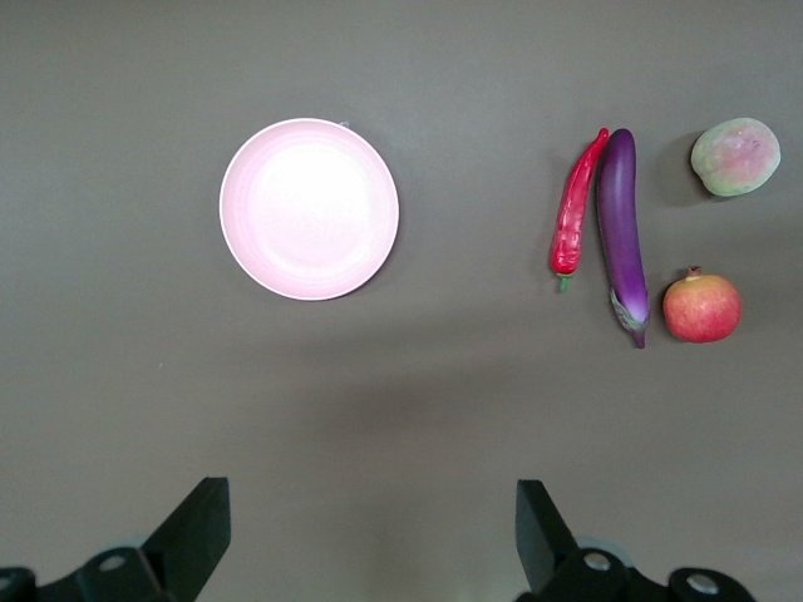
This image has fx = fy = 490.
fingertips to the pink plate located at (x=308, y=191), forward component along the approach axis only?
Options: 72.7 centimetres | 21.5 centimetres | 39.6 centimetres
39.6 centimetres

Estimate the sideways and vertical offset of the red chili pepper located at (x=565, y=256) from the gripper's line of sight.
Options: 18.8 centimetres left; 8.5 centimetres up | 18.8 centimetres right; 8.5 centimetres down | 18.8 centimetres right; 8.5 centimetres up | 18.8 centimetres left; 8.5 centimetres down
18.8 centimetres right; 8.5 centimetres up

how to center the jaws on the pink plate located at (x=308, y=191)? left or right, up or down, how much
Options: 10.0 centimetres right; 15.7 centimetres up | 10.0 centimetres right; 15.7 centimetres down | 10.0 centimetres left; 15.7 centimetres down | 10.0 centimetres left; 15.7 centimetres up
10.0 centimetres left; 15.7 centimetres up

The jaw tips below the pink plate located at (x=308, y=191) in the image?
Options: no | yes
yes

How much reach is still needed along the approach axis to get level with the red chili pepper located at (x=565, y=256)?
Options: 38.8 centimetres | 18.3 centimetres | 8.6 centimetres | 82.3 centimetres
38.8 centimetres

